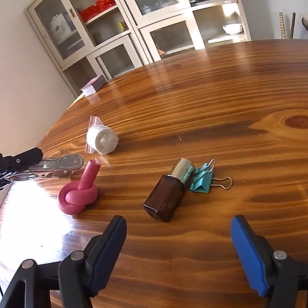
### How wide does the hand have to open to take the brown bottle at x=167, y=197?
26 mm

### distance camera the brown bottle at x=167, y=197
153 mm

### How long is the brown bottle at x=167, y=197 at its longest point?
62 mm

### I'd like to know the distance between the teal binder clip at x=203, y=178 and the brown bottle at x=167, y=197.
35 mm

